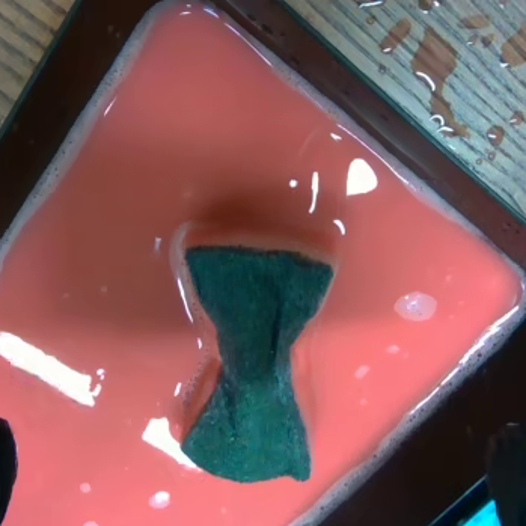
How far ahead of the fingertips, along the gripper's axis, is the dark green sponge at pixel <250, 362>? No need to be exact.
Looks like 7 cm.
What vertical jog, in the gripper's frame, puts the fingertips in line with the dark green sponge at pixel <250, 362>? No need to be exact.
It's 3 cm down in the gripper's frame.
